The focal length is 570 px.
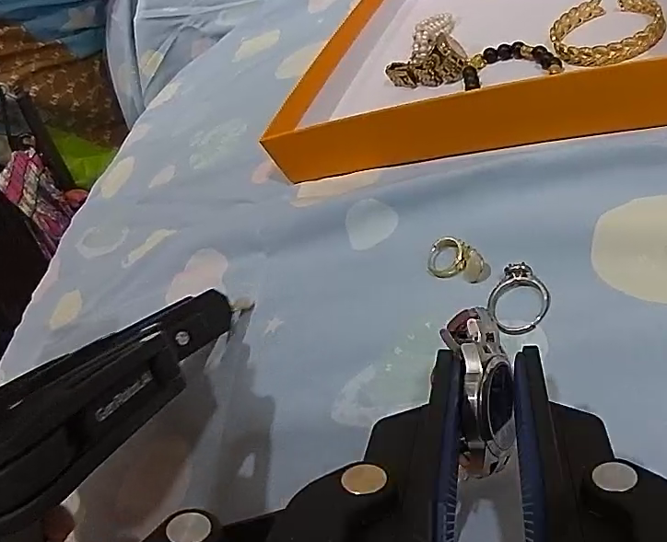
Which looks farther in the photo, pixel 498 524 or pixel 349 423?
pixel 349 423

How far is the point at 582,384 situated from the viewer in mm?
148

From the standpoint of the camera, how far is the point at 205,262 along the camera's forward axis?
30.2 cm

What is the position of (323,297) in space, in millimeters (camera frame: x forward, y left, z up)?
(231, 4, -11)

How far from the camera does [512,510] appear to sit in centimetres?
13.7

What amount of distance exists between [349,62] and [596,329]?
0.821 ft

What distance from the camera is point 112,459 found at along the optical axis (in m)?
0.247

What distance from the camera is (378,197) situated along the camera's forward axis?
242mm

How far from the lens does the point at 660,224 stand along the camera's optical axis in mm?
159

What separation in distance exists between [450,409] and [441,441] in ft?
0.034

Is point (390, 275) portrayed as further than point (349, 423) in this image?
Yes

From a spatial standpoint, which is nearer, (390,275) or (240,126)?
(390,275)

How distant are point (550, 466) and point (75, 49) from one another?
2.809 ft

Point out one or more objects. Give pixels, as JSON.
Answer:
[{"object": "silver ring", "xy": [520, 301]}]

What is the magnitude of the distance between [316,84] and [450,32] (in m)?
0.088

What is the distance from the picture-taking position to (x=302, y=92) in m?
0.310

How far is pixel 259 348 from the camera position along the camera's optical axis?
23.5 cm

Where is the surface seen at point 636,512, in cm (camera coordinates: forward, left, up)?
(6.5, -3.9, -3.4)
